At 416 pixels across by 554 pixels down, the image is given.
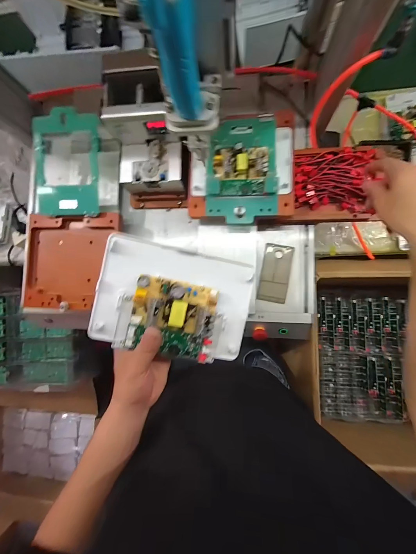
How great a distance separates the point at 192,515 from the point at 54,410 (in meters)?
1.30

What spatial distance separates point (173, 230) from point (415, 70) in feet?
2.67

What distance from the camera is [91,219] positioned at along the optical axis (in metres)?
0.50

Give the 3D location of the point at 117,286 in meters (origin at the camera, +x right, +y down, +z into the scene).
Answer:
(-0.111, 0.012, 0.299)

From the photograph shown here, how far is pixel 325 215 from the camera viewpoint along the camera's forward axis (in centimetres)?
49.4

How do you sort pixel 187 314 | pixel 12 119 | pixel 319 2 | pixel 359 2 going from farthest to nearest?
pixel 12 119 → pixel 319 2 → pixel 359 2 → pixel 187 314

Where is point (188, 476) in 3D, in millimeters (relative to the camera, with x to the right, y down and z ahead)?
(-22, 231, 284)

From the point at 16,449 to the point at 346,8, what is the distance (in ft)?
6.46

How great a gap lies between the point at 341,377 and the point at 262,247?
519 mm

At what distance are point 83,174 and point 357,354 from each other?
882mm

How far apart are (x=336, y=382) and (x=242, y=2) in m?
1.10

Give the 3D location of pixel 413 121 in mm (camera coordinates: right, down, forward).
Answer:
(480, -364, 573)

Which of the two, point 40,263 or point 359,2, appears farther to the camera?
point 40,263

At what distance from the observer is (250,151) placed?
463mm

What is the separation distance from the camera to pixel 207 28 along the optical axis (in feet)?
0.79

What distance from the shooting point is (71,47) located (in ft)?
2.13

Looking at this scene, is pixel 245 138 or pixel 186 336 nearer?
pixel 186 336

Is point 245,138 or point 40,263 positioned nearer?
point 245,138

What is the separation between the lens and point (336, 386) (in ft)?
2.38

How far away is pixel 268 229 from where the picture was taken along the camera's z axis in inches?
20.49

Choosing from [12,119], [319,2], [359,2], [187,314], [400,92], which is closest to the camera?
[187,314]

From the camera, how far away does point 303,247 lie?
0.51 m

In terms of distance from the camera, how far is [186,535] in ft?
0.85
